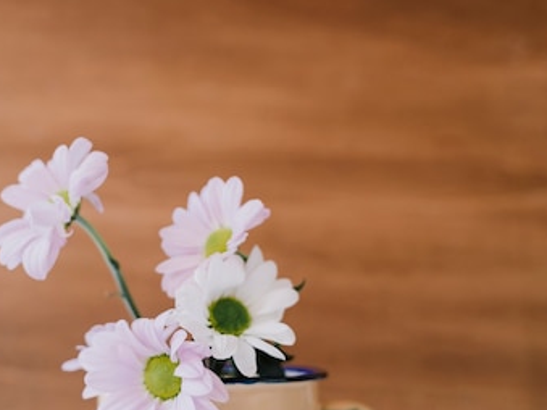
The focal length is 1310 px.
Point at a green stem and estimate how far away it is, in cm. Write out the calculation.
Location: (110, 265)
Edge pixels: (78, 213), (139, 315)
Apparent span = √((139 - 78)² + (315 - 213)²) = 119 px
Physical span ≈ 4.5 cm
Depth = focal length · physical span / apparent span = 1310 · 4.5 / 119 = 49.5 cm
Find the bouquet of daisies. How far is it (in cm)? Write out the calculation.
Location: (189, 331)
Edge pixels: (41, 160), (225, 399)
Apparent span = √((225 - 41)² + (399 - 160)²) = 302 px
Physical span ≈ 10.8 cm
Depth = focal length · physical span / apparent span = 1310 · 10.8 / 302 = 46.8 cm
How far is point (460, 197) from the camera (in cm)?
67.8
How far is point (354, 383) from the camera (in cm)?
66.6
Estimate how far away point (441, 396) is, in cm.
66.3
